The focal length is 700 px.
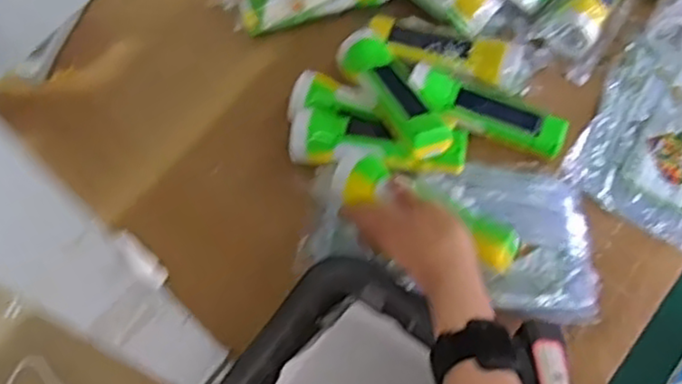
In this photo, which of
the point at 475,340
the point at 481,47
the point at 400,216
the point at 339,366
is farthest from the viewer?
the point at 481,47

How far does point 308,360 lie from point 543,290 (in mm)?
223

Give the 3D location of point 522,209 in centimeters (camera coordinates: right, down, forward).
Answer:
(17.8, 1.8, 68.5)

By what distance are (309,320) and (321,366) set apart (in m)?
0.04

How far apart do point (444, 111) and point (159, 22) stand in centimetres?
35.3

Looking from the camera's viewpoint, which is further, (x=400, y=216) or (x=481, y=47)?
(x=481, y=47)

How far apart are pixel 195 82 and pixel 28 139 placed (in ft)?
0.60

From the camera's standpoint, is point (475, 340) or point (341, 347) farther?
point (341, 347)

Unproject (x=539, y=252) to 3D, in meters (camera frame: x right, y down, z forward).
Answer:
(0.188, 0.057, 0.660)

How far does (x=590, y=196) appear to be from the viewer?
0.71 meters

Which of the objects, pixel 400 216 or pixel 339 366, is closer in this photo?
pixel 400 216

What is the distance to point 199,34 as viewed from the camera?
0.81 m

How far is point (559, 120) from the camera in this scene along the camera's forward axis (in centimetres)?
71.6

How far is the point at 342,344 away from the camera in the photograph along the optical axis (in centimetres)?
63.6

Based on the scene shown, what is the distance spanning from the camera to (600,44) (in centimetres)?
75.1

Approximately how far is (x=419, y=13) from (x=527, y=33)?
126 millimetres

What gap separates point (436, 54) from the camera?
2.440ft

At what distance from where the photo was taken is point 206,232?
715mm

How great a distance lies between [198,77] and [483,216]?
1.169 feet

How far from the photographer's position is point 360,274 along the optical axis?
0.56 metres

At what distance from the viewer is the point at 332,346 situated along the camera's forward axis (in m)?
0.64

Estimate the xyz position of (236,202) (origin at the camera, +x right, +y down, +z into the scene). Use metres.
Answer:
(-0.106, 0.011, 0.723)

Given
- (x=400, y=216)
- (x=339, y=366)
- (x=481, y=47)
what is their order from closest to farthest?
1. (x=400, y=216)
2. (x=339, y=366)
3. (x=481, y=47)
